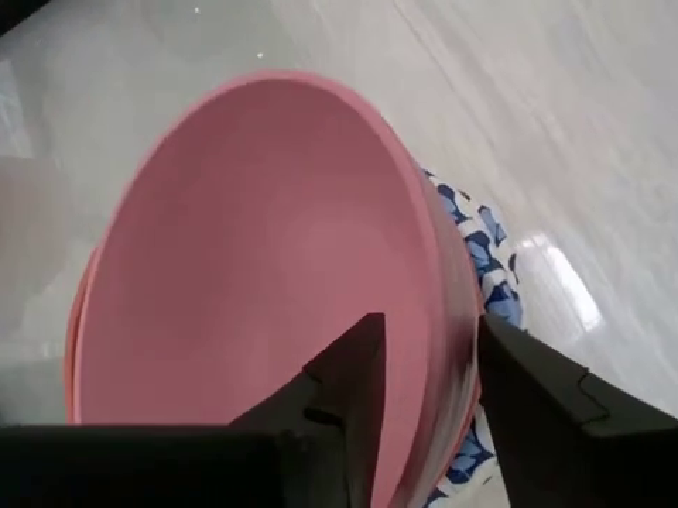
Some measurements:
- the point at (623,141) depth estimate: 9.2in
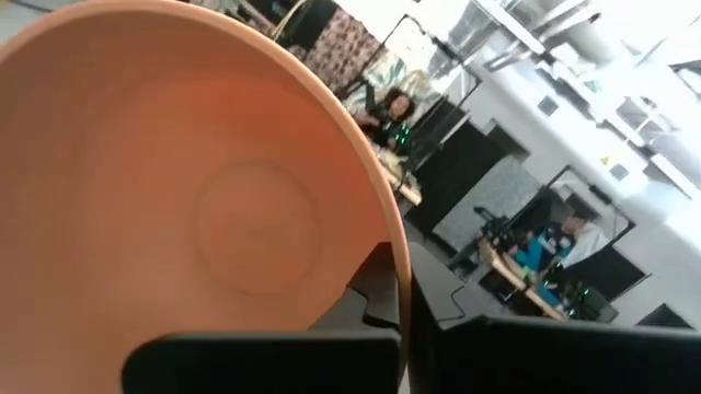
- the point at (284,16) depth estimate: 123.8in
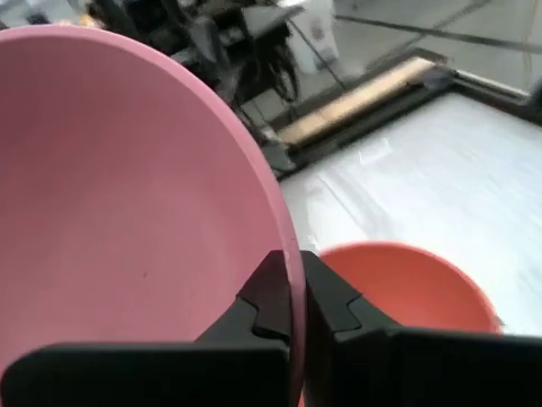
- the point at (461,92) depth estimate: 24.2in
